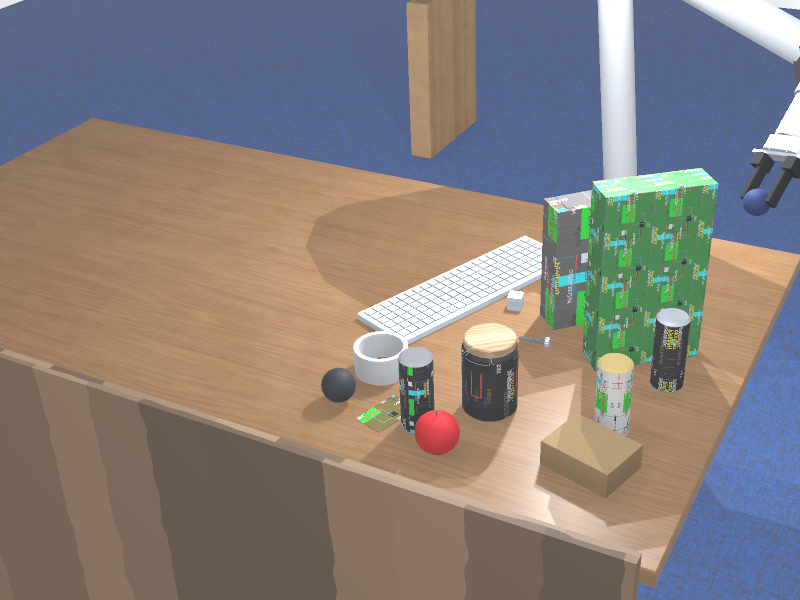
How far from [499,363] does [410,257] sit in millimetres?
574

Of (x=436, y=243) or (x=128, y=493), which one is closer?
(x=128, y=493)

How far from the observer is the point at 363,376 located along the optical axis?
1.87m

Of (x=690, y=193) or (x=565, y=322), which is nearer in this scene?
(x=690, y=193)

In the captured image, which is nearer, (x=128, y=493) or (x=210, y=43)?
(x=128, y=493)

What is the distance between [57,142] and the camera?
2.81 metres

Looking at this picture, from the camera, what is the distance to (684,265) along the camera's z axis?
1.80 m

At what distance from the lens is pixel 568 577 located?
1.35 m

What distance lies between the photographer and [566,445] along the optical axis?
1642mm

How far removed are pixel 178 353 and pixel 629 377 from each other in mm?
793

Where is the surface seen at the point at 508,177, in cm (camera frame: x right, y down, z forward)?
(40.4, -45.6, 417.1)

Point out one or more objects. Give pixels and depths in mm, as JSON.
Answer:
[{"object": "cube", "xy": [515, 300], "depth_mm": 2036}]

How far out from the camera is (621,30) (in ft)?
6.73

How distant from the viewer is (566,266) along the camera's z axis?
6.322 ft

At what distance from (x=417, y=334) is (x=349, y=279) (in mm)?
257

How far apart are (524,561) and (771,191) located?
2.424 feet

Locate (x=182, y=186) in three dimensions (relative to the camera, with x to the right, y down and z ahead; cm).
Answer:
(-49.7, -25.9, 255.9)

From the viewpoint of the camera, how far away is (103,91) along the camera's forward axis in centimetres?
511.4
